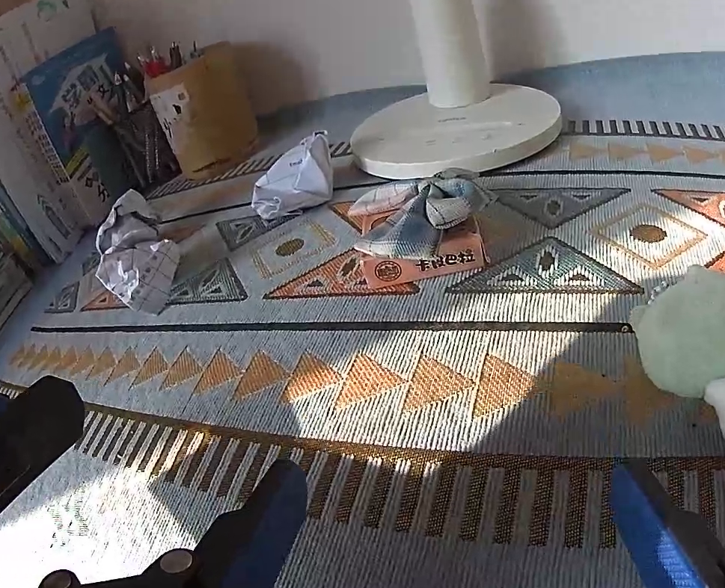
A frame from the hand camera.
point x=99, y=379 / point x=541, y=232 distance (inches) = 10.4
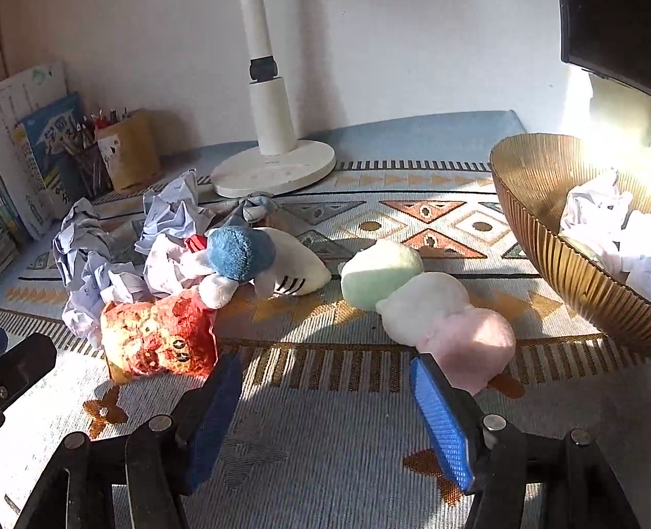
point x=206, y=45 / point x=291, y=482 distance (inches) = 20.5
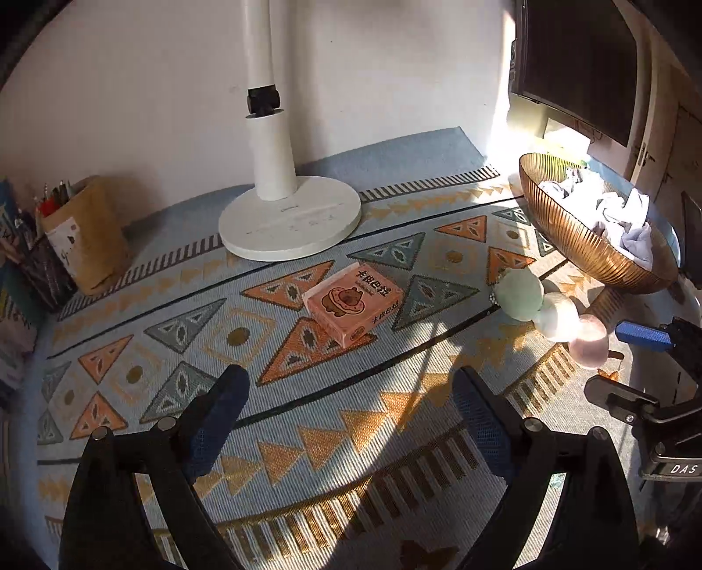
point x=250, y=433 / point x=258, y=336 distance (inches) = 2.8
